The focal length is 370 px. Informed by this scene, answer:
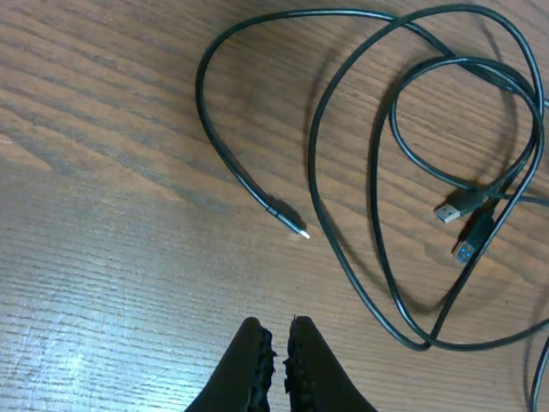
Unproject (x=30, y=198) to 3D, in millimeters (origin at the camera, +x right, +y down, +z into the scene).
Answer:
(-129, -4, 196)

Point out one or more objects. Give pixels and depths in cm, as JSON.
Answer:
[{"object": "small plug", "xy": [296, 227], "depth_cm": 23.3}]

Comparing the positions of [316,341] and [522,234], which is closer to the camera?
[316,341]

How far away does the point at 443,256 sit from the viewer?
0.875ft

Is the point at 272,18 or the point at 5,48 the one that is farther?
the point at 272,18

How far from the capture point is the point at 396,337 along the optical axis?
0.252 metres

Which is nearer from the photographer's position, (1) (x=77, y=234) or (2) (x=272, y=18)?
(1) (x=77, y=234)

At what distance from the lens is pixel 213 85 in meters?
0.221

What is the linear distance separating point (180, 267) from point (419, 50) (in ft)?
0.714

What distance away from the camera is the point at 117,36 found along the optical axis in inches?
8.13

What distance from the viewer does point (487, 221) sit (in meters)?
0.273

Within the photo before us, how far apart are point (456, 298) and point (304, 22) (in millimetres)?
220

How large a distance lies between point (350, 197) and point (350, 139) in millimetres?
39

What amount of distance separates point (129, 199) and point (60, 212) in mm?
36

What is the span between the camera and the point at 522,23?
0.932 ft

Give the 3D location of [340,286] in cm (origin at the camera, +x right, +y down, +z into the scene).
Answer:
(4.4, 5.3, 24.5)

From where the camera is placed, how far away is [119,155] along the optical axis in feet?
0.682

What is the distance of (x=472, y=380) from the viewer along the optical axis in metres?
0.275
